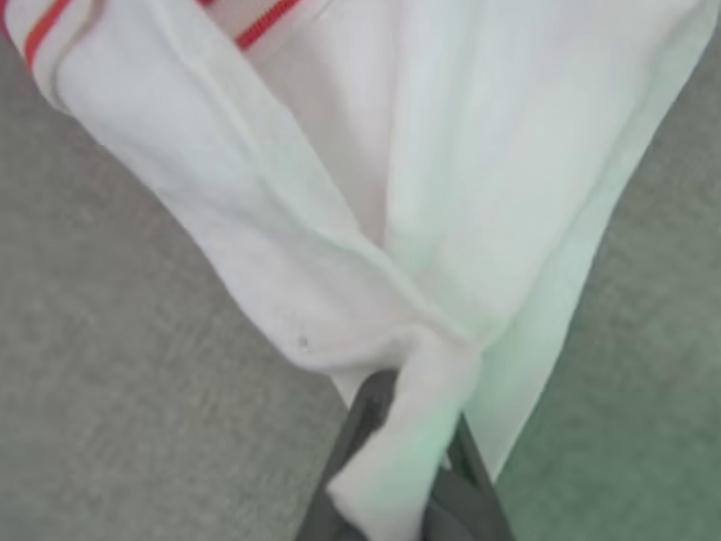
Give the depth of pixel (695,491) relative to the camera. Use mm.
That's 120 millimetres.
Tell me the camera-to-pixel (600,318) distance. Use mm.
Roughly 125 millimetres.
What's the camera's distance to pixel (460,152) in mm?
Close to 127 millimetres.
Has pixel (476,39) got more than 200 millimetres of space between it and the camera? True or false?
False.
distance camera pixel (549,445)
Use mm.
Roughly 125 millimetres from the viewpoint.
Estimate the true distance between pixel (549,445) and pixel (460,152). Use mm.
Just about 61 millimetres.
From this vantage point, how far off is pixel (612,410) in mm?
Depth: 123 millimetres.
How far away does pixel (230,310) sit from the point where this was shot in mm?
138 millimetres or so.
